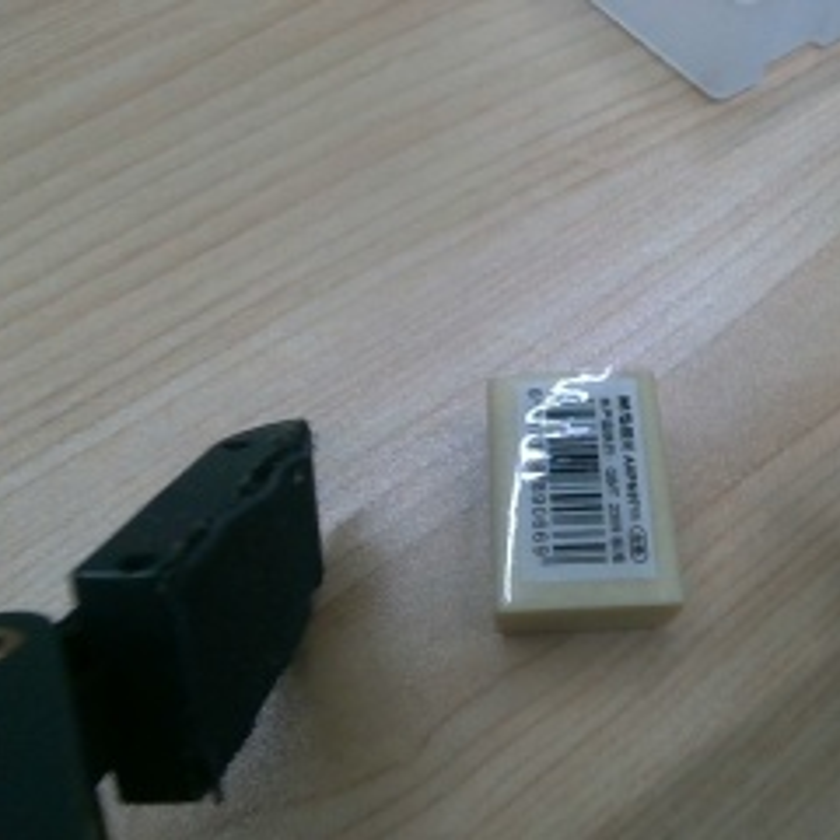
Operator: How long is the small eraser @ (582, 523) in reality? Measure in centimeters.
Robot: 3.2 centimeters.
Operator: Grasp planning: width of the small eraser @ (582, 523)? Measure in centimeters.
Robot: 2.1 centimeters.
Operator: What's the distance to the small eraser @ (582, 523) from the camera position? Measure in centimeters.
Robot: 9.4 centimeters.
